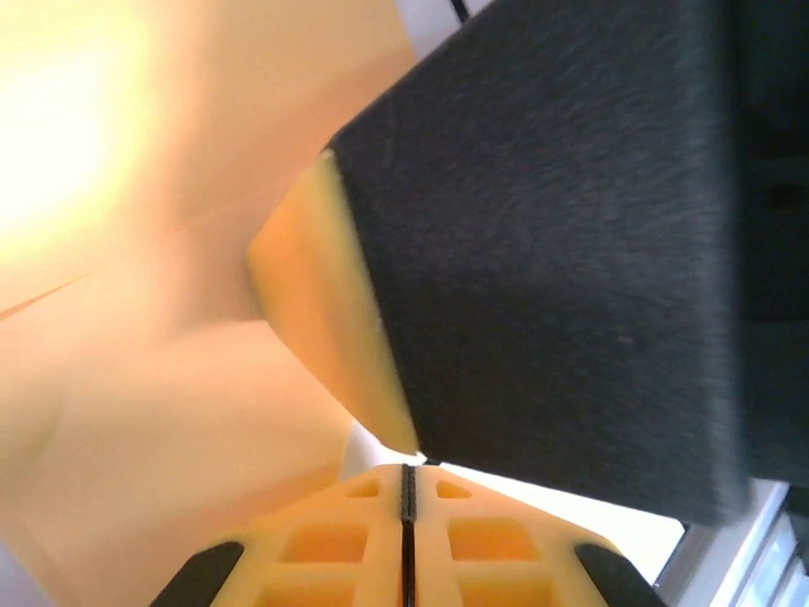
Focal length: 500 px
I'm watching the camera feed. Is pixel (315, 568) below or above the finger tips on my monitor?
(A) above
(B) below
(B) below
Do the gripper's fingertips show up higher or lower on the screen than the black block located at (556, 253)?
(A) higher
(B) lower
(B) lower
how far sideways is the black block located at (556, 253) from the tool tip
1.2 centimeters right
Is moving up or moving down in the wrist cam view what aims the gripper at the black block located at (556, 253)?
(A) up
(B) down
(A) up
